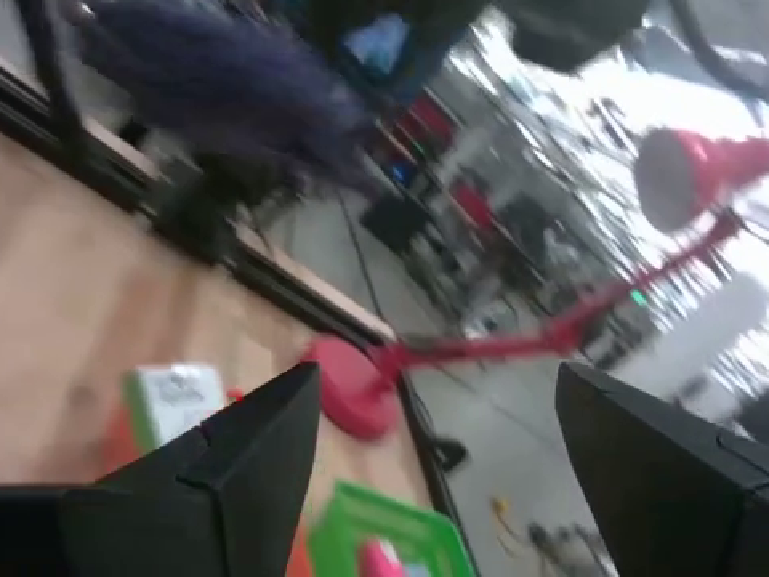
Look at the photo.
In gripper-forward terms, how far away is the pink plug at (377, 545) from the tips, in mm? 229 mm
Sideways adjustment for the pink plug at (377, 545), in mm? 23 mm to the left
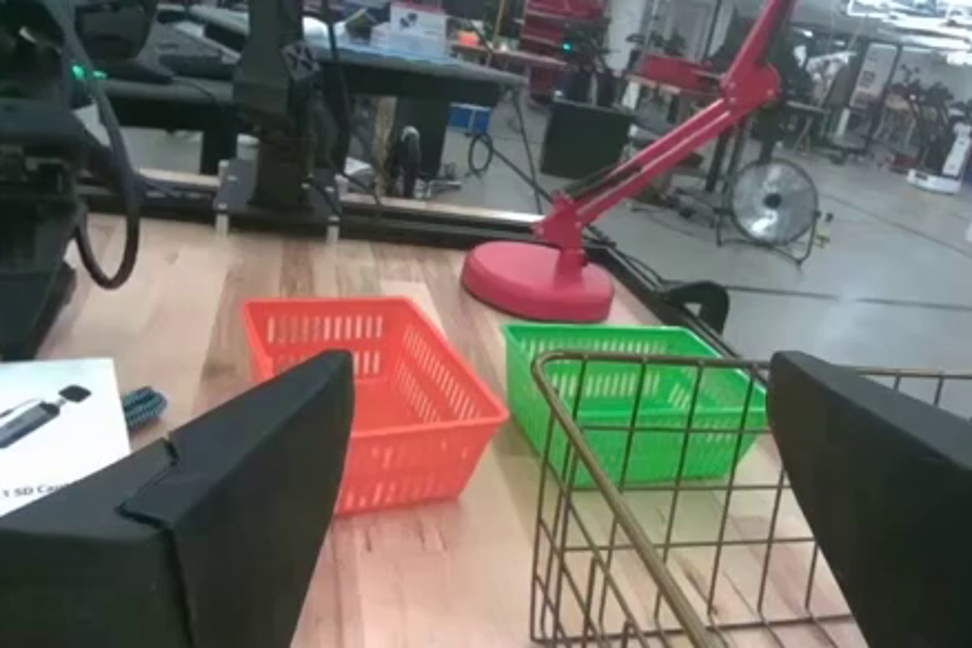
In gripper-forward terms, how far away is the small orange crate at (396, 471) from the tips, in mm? 202 mm
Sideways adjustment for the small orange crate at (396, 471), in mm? 61 mm to the left
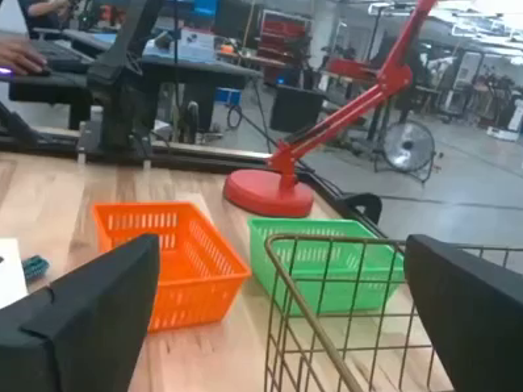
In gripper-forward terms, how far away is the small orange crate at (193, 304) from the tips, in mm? 205 mm
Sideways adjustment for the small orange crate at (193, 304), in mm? 53 mm to the left
